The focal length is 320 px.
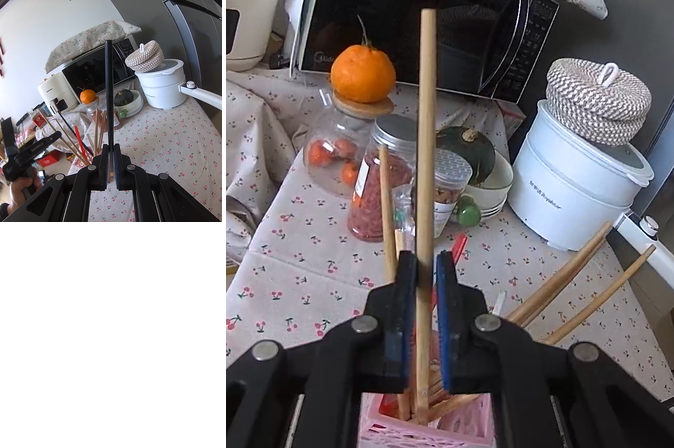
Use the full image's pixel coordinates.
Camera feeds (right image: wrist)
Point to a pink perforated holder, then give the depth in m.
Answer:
(424, 429), 0.158 m

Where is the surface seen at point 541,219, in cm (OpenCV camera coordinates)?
(14.4, -0.4, 49.4)

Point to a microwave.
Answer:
(418, 5)

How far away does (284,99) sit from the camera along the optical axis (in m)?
0.430

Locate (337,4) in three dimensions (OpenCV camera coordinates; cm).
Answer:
(-15.3, -30.0, 34.6)

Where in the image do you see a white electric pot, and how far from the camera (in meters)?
[580, 192], 0.441 meters

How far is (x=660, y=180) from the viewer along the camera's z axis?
1.838 feet

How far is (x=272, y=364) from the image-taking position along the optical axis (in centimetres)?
6.4

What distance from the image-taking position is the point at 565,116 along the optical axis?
0.410m

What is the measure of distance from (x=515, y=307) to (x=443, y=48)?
1.386 ft

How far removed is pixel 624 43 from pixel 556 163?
0.409 m

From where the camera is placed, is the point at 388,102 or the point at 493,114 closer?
the point at 388,102

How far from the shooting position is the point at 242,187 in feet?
1.482

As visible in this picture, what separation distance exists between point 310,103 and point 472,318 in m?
0.492

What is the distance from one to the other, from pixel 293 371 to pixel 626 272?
0.175m

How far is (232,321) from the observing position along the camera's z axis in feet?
0.775

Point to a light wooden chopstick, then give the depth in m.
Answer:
(424, 144), 0.133 m

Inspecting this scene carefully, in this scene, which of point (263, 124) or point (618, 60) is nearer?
point (263, 124)

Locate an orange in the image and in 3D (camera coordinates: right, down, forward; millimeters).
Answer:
(362, 73), at (-100, -173, 332)

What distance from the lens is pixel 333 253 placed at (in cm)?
34.7

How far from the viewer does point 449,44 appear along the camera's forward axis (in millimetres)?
482

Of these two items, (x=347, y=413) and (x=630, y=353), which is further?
(x=630, y=353)
